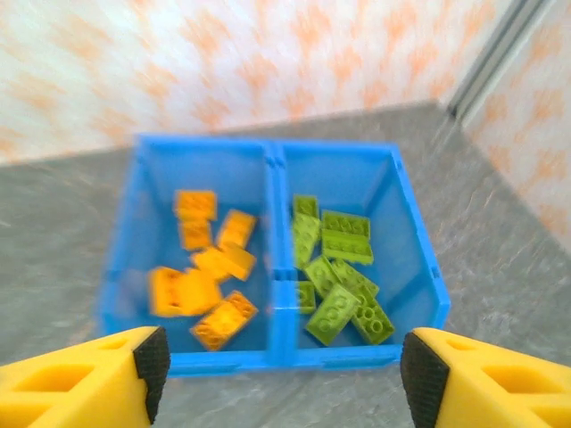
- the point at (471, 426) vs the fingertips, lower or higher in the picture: Lower.
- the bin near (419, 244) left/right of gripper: Right.
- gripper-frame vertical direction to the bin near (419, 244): Down.
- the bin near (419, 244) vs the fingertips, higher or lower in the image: Higher.
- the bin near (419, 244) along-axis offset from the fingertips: 23.5 cm.
